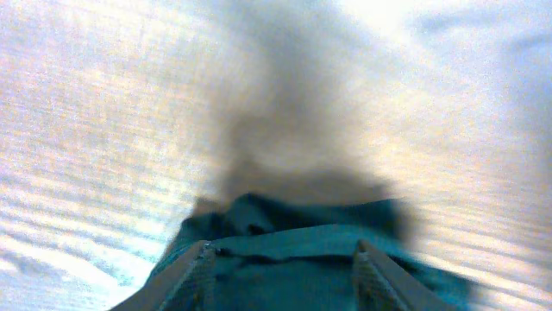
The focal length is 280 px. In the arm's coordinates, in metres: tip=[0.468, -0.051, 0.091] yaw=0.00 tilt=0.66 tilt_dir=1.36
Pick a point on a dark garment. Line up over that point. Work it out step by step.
Dark garment: pixel (285, 244)
Where the gripper would land: (253, 232)
Gap right in the picture ≈ 0.021 m
Gap up in the picture ≈ -0.009 m
Picture right, in the arm's axes = (cos(yaw), sin(yaw)) = (cos(0.00), sin(0.00)) = (1.000, 0.000)
Picture up, in the arm's axes = (-sin(yaw), cos(yaw)) = (0.000, 1.000)
Move = gap right × picture right + gap up × picture up = 0.021 × (1.000, 0.000) + (-0.009) × (0.000, 1.000) = (0.021, -0.009) m
Target = tip + move = (0.468, -0.051) + (0.021, -0.009) = (0.489, -0.060) m
Length of the move = √(0.021² + (-0.009)²) = 0.023 m
Lined up to begin with (within 0.02 m)? 0.023 ≥ 0.02, so no
